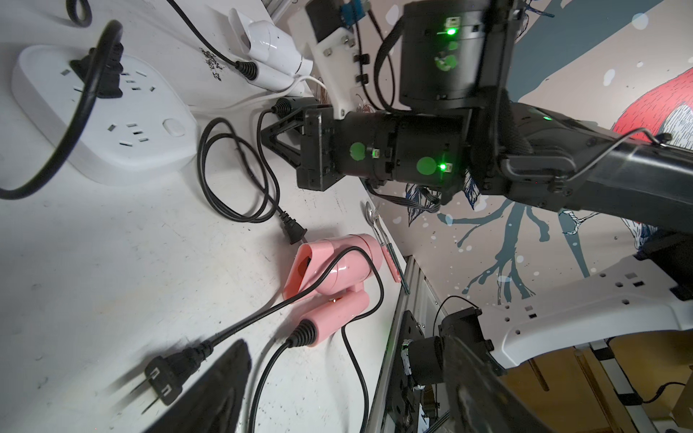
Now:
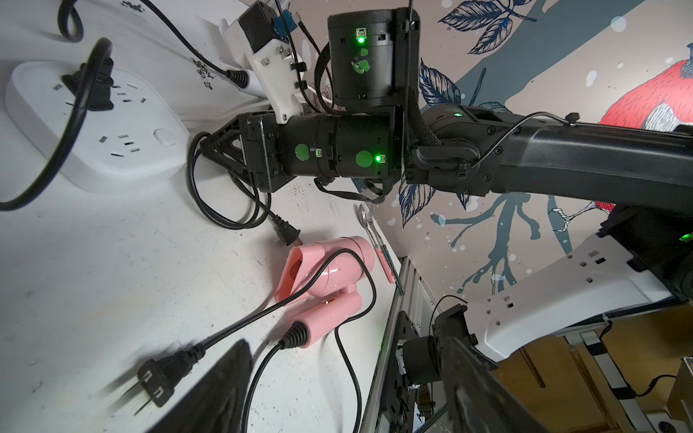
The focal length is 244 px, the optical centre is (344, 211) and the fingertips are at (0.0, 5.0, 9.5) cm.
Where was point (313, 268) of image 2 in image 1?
[322, 266]
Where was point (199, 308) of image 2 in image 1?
[206, 304]
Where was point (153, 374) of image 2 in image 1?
[160, 371]
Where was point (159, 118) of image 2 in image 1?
[168, 108]
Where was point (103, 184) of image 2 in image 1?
[111, 174]
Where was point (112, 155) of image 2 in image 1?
[120, 144]
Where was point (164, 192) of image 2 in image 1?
[173, 184]
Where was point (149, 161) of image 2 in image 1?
[159, 152]
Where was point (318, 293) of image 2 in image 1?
[326, 291]
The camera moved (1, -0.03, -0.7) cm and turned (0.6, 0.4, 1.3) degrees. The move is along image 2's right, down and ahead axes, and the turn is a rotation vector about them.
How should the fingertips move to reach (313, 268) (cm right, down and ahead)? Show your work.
Match in image 1: (322, 266)
Lens distortion: small
With the camera's turn undone = (322, 266) rotated by (-0.6, -0.4, -1.3) degrees = (322, 269)
Shift in x = 322 - 313 = 9 px, too small to triangulate
Depth by eye: about 27.8 cm
Right of the camera: about -3.6 cm
Down from the camera: about 6.1 cm
From the fingertips = (right, down, depth) - fingertips = (-3.6, 6.1, 27.8) - (0.0, 5.0, 9.5) = (-3.6, 1.1, 18.3) cm
Is that point where the fingertips would close? no
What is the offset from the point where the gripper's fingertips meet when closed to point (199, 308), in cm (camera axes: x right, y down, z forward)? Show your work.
Match in image 1: (206, 304)
Lens distortion: small
With the camera's turn undone = (206, 304) rotated by (-0.6, -0.4, -1.3) degrees = (205, 310)
Shift in x = 205 - 199 = 6 px, too small to triangulate
Depth by eye: about 21.6 cm
Right of the camera: about -13.0 cm
Down from the camera: about 8.0 cm
From the fingertips = (right, down, depth) - fingertips = (-13.0, 8.0, 21.6) - (0.0, 5.0, 9.5) = (-13.0, 3.0, 12.1) cm
Is that point where the fingertips would close? no
